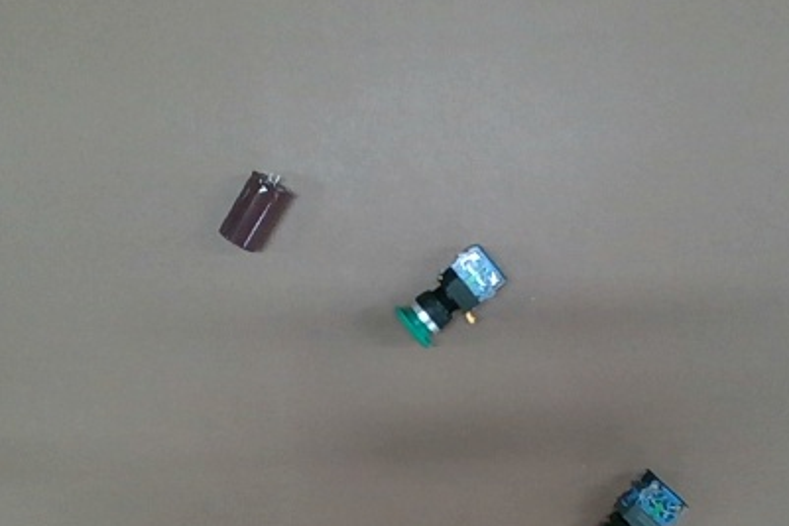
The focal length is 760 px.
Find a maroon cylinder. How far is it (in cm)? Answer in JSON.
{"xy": [260, 205], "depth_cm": 53.3}
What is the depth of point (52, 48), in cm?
53.9
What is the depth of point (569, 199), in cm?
54.9
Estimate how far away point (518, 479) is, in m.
0.59
